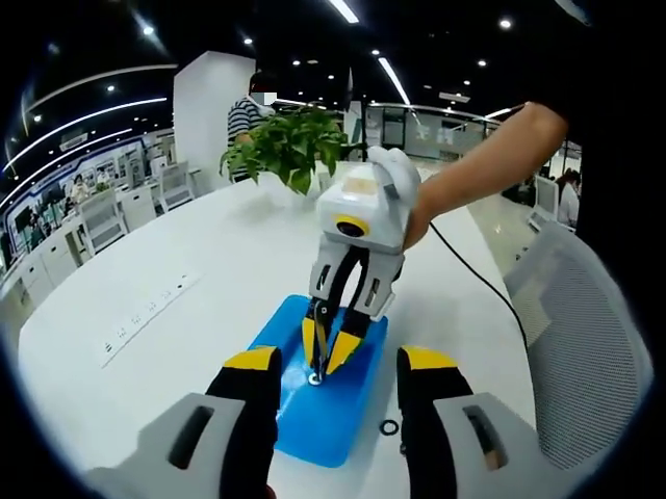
Say which is nearer to the lens: the container at column 313, row 426 or the small washer at column 314, row 379.
a) the container b) the small washer
a)
Say which is nearer to the lens: pixel column 185, row 271 or pixel column 179, row 296.
a) pixel column 179, row 296 b) pixel column 185, row 271
a)
Say which is nearer to the lens: pixel column 303, row 101 or pixel column 335, row 431.
a) pixel column 303, row 101 b) pixel column 335, row 431
b)
Say which is nearer to the lens: pixel column 252, row 176 or pixel column 503, row 382.
a) pixel column 503, row 382 b) pixel column 252, row 176
a)
Between pixel column 179, row 296 and pixel column 303, row 101, what's the distance?
a) 5.645 m b) 12.199 m
a)
Could you estimate how far pixel column 396, row 161 is from the camera?
a) 0.292 m b) 0.151 m
b)
How far is the container at column 313, row 426 located from pixel column 503, row 382?
a) 0.096 m b) 0.348 m c) 0.147 m d) 0.226 m
d)
